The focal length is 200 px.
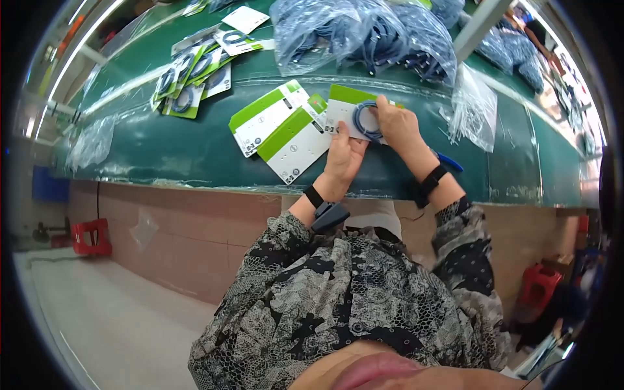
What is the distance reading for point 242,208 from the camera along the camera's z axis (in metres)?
1.143

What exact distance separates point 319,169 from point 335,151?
0.222ft

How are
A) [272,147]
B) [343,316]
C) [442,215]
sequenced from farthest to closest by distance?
[272,147], [442,215], [343,316]

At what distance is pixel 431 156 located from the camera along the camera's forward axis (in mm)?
319

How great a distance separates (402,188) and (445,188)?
0.382 ft

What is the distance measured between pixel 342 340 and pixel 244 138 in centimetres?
41.4

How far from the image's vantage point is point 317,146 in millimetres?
417

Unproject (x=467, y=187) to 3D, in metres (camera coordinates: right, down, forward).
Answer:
(0.399, -0.007, 0.391)

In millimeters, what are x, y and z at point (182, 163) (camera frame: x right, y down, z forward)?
(-343, -74, 451)

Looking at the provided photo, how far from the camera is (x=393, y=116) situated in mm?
331

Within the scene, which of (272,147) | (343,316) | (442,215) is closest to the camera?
(343,316)

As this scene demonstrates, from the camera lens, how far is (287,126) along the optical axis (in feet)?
1.324

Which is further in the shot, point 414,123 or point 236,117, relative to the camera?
point 236,117

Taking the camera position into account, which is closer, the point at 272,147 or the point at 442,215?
the point at 442,215

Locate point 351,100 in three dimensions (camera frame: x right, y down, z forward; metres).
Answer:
(0.080, -0.178, 0.361)

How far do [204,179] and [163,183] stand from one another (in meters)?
0.152

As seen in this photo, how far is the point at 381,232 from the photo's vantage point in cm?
49.9

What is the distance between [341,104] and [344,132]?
59 millimetres

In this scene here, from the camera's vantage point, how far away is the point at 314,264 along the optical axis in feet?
0.942

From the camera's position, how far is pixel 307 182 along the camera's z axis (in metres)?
0.430

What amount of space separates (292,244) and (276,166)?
0.543 feet

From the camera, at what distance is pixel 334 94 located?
354 mm

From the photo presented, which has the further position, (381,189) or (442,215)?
(381,189)
